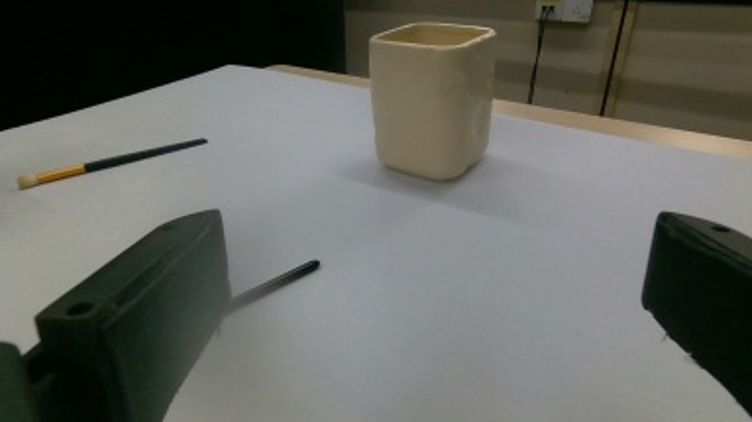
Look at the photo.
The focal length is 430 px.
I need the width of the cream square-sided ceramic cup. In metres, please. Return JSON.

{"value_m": 0.095}

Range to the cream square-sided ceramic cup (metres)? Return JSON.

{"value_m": 0.295}

